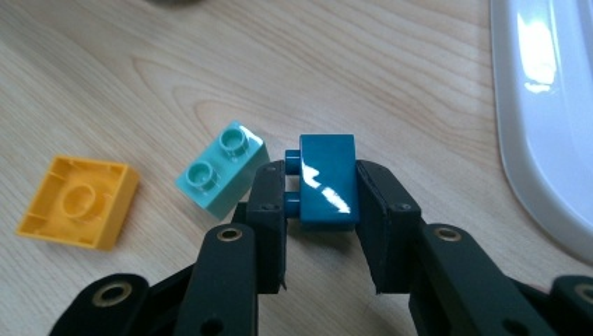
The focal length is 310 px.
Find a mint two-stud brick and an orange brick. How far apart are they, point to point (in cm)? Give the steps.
Mint two-stud brick: at (220, 168), depth ≈ 10.5 cm
Orange brick: at (77, 202), depth ≈ 11.5 cm
Gap across the image ≈ 5.9 cm
Depth gap = 11.5 - 10.5 = 1.0 cm
Distance = √(gap across the image² + depth gap²) = √(5.9² + 1.0²) = 6.0 cm
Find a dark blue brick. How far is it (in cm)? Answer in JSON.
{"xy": [325, 184], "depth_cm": 9.0}
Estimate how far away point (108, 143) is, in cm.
13.4
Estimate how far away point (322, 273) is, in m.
0.11
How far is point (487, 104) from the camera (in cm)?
13.0
